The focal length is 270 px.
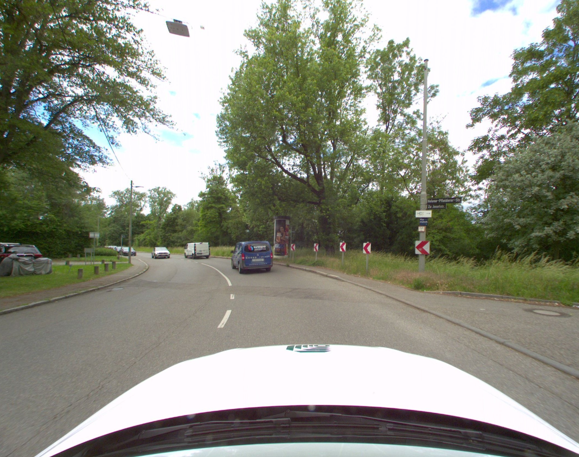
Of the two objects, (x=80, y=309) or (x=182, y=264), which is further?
(x=182, y=264)

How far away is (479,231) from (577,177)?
26.0 ft

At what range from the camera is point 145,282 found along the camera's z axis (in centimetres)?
1352

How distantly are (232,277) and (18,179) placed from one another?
9.60 metres

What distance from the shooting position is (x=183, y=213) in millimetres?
59274

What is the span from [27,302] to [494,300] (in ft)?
44.8

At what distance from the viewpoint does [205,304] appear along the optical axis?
7.55 metres

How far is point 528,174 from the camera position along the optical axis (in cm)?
1019

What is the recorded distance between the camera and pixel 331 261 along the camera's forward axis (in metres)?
16.1

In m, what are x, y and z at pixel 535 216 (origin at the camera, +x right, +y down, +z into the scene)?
(10.68, -0.52, 10.96)

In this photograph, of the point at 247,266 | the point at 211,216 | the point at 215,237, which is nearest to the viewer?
the point at 247,266

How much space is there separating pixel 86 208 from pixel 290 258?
24.8 meters

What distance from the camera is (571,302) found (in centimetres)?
630

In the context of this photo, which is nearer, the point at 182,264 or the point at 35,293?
the point at 35,293

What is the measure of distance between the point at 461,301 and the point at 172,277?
47.0 feet

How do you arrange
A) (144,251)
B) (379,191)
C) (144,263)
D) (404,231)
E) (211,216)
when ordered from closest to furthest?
(404,231), (379,191), (144,263), (211,216), (144,251)

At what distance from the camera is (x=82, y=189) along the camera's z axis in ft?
40.2

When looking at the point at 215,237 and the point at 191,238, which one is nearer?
the point at 215,237

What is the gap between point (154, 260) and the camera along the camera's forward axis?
31834 mm

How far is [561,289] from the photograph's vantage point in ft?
22.0

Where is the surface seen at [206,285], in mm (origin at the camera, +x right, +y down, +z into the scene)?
(-3548, 2454, 11562)

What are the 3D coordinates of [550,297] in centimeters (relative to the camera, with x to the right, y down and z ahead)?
(700, 181, 661)

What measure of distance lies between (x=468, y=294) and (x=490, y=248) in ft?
46.9
